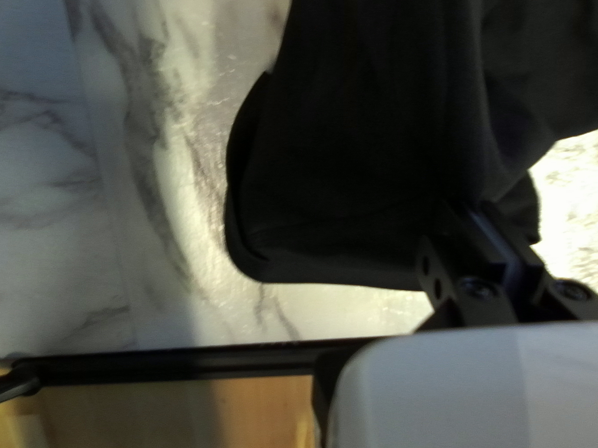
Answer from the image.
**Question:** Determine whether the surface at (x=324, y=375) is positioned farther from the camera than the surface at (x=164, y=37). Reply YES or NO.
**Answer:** NO.

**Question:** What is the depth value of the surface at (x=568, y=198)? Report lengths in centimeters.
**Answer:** 32.5

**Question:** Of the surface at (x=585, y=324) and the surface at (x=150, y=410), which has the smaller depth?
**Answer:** surface at (x=585, y=324)

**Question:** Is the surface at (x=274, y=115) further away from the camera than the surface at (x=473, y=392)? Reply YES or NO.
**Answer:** YES.

